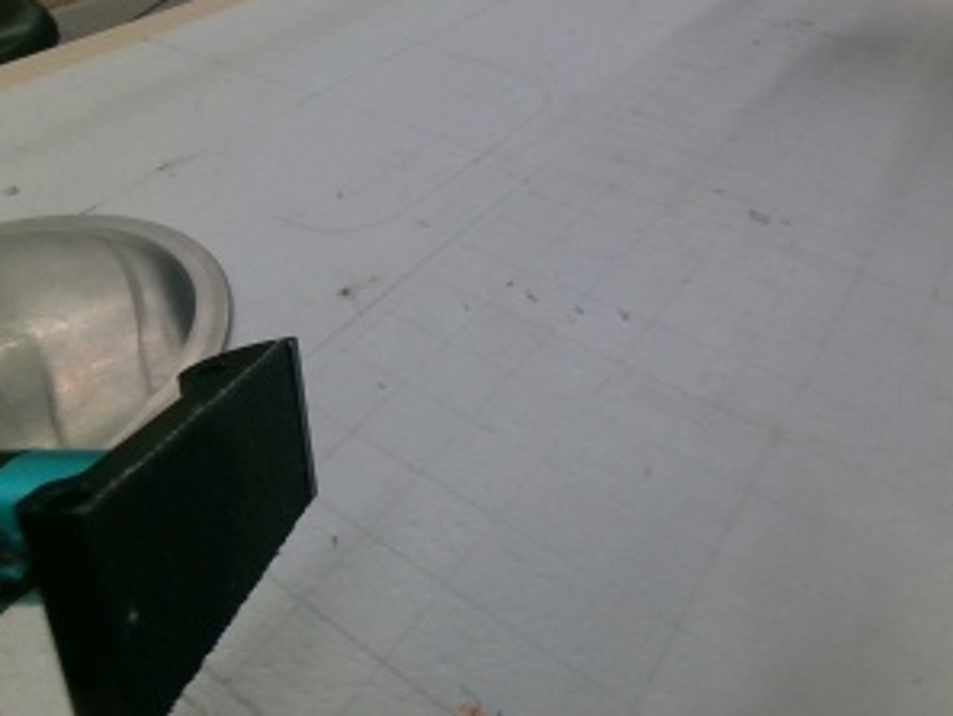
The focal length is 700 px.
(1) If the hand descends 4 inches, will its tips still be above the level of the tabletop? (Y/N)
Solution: N
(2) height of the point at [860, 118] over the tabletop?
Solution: approx. 0.0 inches
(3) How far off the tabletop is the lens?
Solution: approx. 5.7 inches
